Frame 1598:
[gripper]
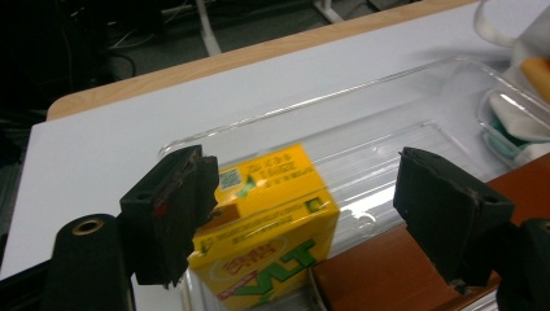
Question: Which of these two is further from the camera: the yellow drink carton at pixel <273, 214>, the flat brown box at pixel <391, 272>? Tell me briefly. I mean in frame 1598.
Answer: The flat brown box is further.

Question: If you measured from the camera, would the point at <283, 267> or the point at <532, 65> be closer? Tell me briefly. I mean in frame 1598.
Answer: The point at <283, 267> is the nearer one.

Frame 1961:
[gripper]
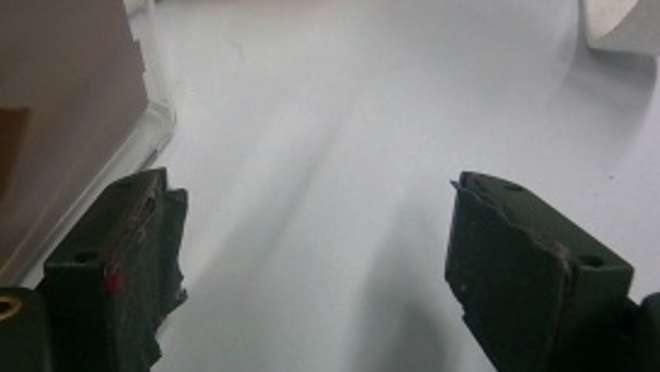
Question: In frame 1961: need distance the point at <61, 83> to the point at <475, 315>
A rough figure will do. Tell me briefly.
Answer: Around 85 mm, point to point.

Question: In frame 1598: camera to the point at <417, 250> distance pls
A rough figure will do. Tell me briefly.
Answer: It's 153 mm away.

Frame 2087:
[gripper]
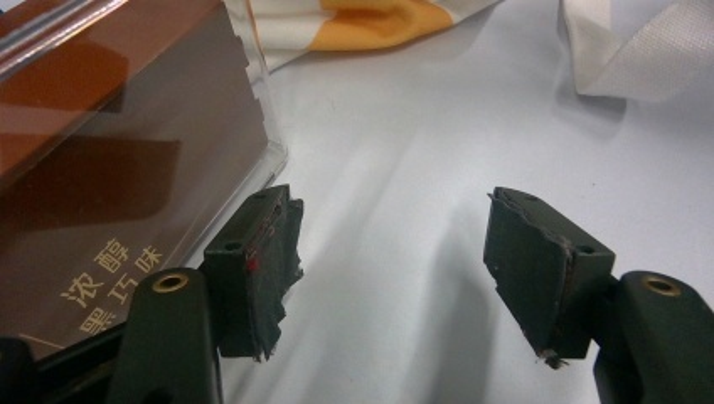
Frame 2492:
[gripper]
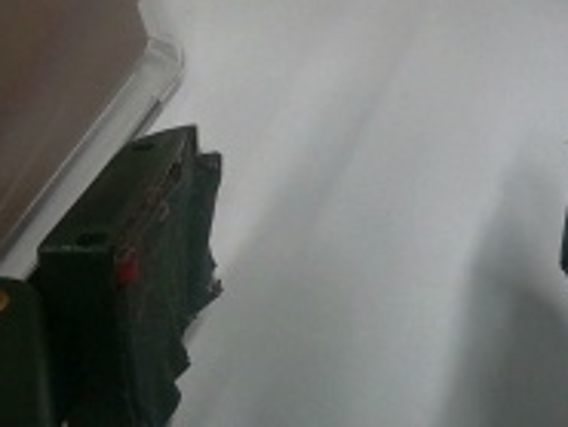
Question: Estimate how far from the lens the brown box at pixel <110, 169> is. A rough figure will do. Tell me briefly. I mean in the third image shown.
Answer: Maybe 78 mm.

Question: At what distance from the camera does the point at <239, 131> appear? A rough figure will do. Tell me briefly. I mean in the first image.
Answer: Approximately 203 mm.

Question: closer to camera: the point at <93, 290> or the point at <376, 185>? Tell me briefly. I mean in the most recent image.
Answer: The point at <93, 290>, by the look of it.

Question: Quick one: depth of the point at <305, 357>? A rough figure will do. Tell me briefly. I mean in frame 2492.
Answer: 109 mm from the camera.

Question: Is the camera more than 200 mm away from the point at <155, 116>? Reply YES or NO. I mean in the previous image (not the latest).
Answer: NO

